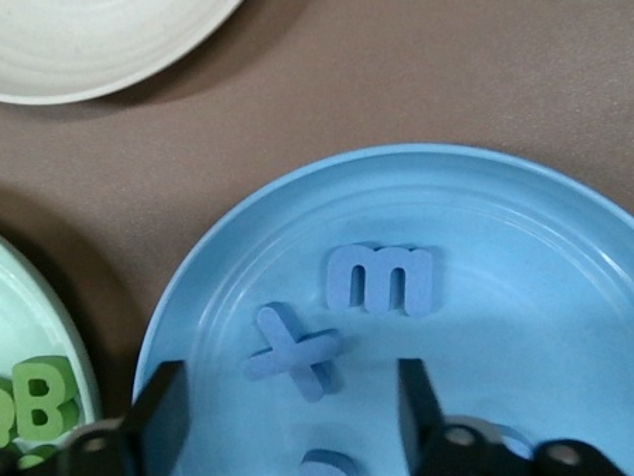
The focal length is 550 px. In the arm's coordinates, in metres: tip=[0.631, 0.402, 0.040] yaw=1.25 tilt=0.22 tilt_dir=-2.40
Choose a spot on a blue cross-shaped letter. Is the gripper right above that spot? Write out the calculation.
Blue cross-shaped letter: at (294, 355)
Where the gripper would land: (315, 345)
Offset right in the picture: about -0.007 m
Offset up in the picture: about -0.003 m
Picture right, in the arm's axes = (cos(yaw), sin(yaw)) = (cos(1.25), sin(1.25)) = (0.315, 0.949)
Picture up, in the arm's axes = (-sin(yaw), cos(yaw)) = (-0.949, 0.315)
Move = offset right * picture right + offset up * picture up = -0.007 * (0.315, 0.949) + (-0.003) * (-0.949, 0.315) = (0.001, -0.008) m
Goal = tip + move = (0.631, 0.402) + (0.001, -0.008) = (0.632, 0.394) m
Length of the move = sqrt(0.001^2 + (-0.008)^2) = 0.008 m
Lined up (within 0.02 m)? 0.008 < 0.02, so yes
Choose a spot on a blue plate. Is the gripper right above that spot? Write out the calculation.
Blue plate: at (568, 328)
Where the gripper would land: (315, 345)
Offset right in the picture: about 0.088 m
Offset up in the picture: about 0.008 m
Picture right, in the arm's axes = (cos(yaw), sin(yaw)) = (cos(1.25), sin(1.25)) = (0.315, 0.949)
Picture up, in the arm's axes = (-sin(yaw), cos(yaw)) = (-0.949, 0.315)
Move = offset right * picture right + offset up * picture up = 0.088 * (0.315, 0.949) + 0.008 * (-0.949, 0.315) = (0.020, 0.086) m
Goal = tip + move = (0.631, 0.402) + (0.020, 0.086) = (0.651, 0.488) m
Length of the move = sqrt(0.020^2 + 0.086^2) = 0.088 m
Lined up (within 0.02 m)? 0.088 >= 0.02, so no
